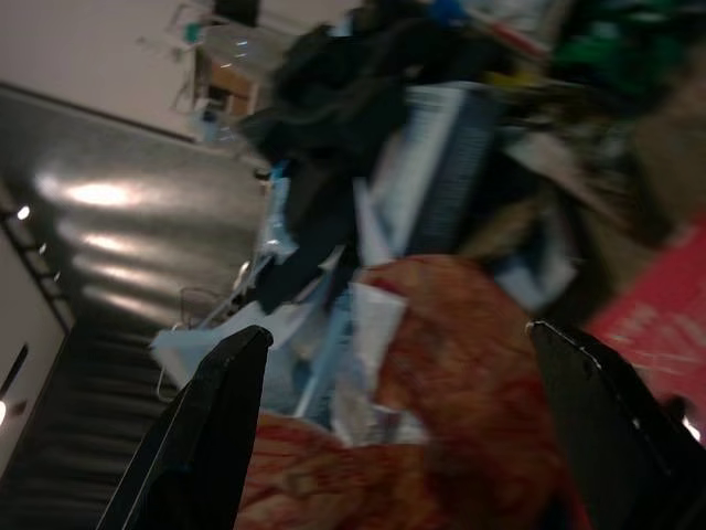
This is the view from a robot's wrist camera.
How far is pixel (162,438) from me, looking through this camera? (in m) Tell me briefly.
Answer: From the viewpoint of this photo, pixel (162,438) is 0.072 m away.
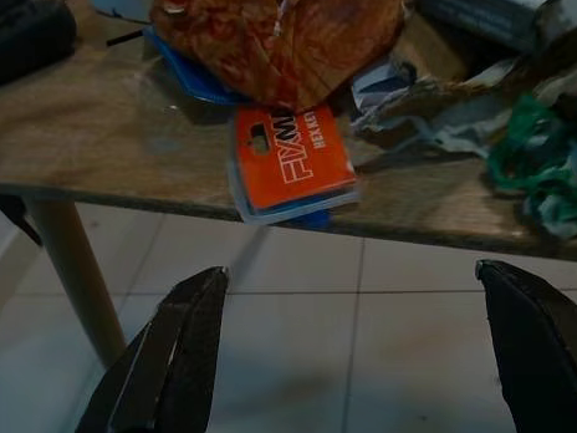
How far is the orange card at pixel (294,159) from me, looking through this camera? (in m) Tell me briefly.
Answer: From the viewpoint of this photo, the orange card at pixel (294,159) is 0.224 m away.
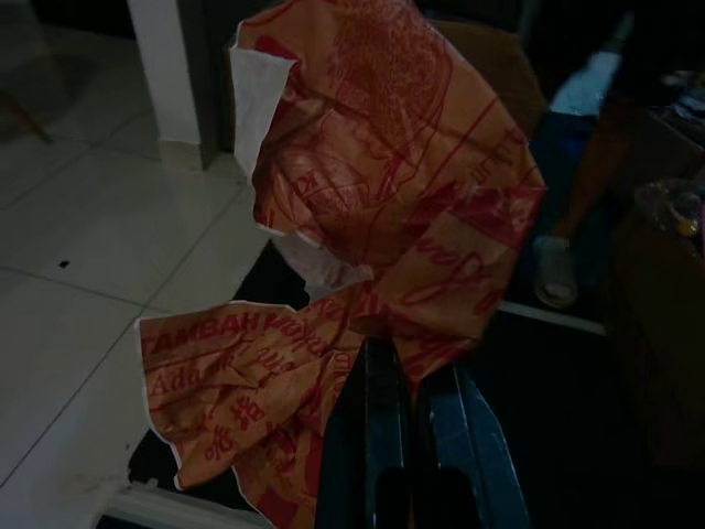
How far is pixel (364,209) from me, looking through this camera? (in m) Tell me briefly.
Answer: From the viewpoint of this photo, pixel (364,209) is 0.091 m away.
